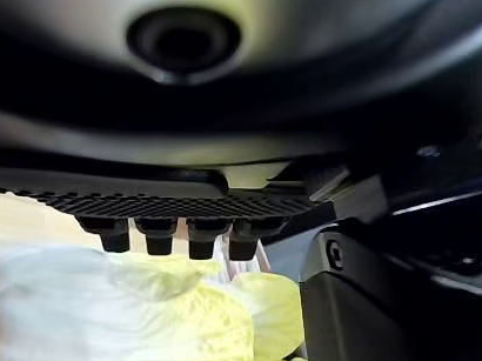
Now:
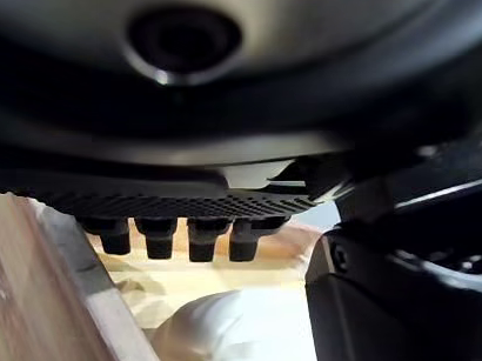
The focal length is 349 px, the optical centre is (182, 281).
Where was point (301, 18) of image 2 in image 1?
on the gripper
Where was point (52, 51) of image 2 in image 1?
on the gripper
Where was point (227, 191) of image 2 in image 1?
on the gripper
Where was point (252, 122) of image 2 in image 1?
on the gripper
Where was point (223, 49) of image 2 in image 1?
on the gripper
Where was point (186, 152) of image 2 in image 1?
on the gripper
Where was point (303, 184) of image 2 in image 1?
on the gripper
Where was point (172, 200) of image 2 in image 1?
on the gripper
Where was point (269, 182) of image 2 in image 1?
on the gripper
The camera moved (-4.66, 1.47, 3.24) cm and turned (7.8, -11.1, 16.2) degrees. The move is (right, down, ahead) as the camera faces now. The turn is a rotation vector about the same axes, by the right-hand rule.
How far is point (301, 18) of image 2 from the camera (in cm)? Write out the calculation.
Match in image 1: it moves with the camera, so can't triangulate
Depth ≈ 3.7 cm
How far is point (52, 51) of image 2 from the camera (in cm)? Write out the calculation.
Match in image 1: it moves with the camera, so can't triangulate
Depth ≈ 4.0 cm
